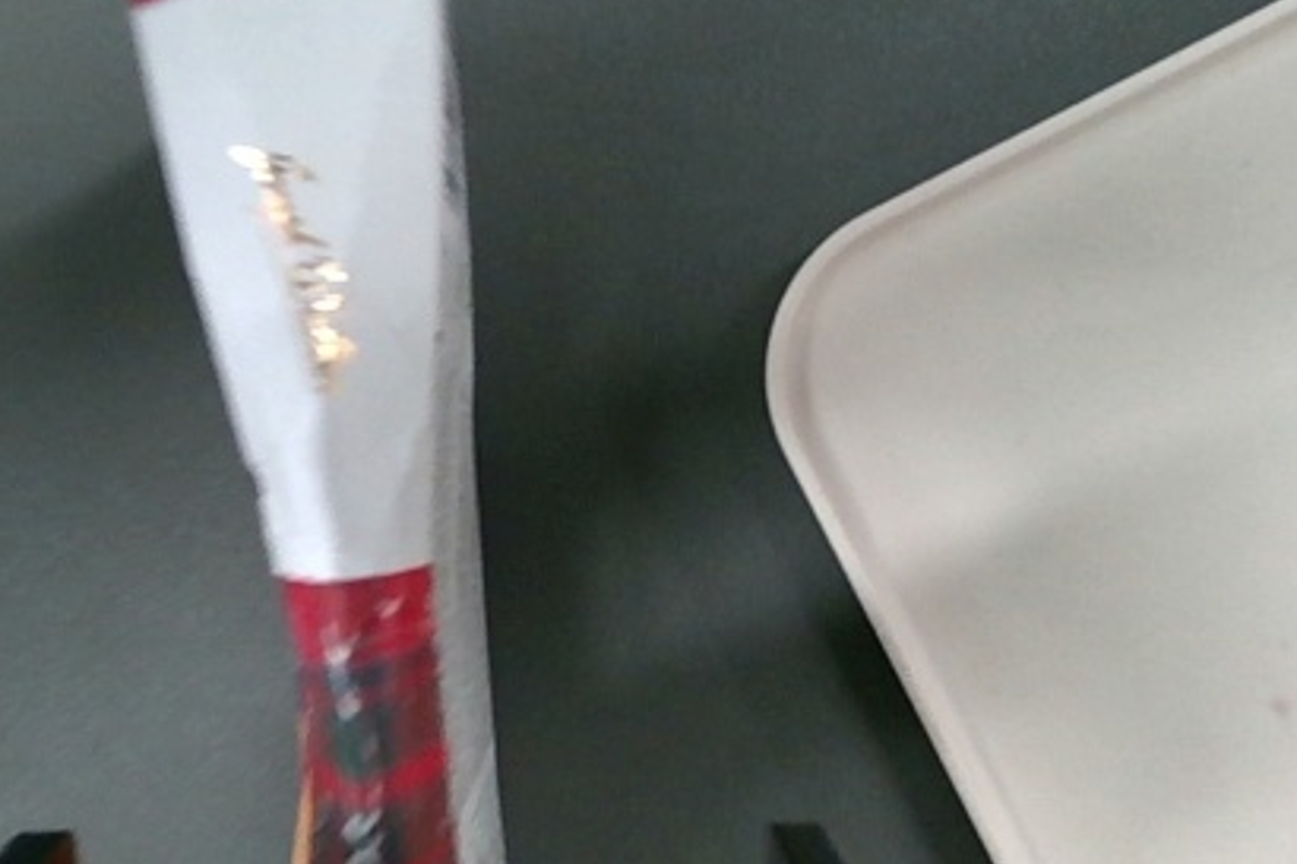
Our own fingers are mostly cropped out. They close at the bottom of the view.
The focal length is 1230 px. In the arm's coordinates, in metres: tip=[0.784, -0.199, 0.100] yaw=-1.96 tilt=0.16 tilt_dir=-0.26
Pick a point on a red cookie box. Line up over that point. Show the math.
Red cookie box: pixel (340, 625)
Where the gripper would land: (414, 843)
Gap right in the image ≈ -0.007 m
Gap up in the image ≈ 0.033 m
Image right, in the arm's axes = (cos(yaw), sin(yaw)) = (cos(-1.96), sin(-1.96)) = (-0.379, -0.925)
Image up, in the arm's axes = (-sin(yaw), cos(yaw)) = (0.925, -0.379)
Move = gap right × image right + gap up × image up = -0.007 × (-0.379, -0.925) + 0.033 × (0.925, -0.379) = (0.033, -0.006) m
Goal = tip + move = (0.784, -0.199) + (0.033, -0.006) = (0.817, -0.205) m
Distance to move = √(0.033² + (-0.006)²) = 0.034 m
Lined up before the move (within 0.02 m)? 0.034 ≥ 0.02, so no
